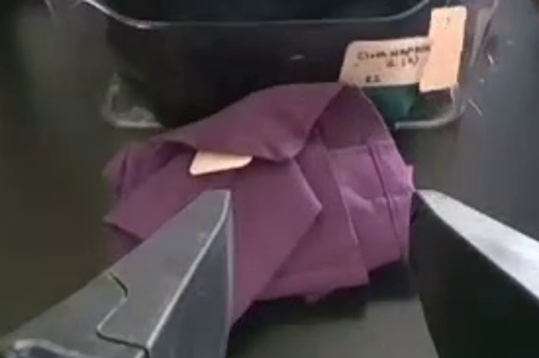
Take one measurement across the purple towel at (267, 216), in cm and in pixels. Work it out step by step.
True size ≈ 9.9 cm
Edges: (223, 111), (301, 297)
Size in the image = sqrt((301 - 223)^2 + (297 - 111)^2) = 202 px
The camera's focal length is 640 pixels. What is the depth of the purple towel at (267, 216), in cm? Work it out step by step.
Depth = focal length * true size / size in the image = 640 * 9.9 / 202 = 31.4 cm
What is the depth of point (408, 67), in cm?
34.9
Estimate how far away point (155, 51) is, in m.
0.360
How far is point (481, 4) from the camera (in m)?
0.346
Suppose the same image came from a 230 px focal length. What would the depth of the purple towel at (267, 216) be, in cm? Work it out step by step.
Depth = focal length * true size / size in the image = 230 * 9.9 / 202 = 11.3 cm
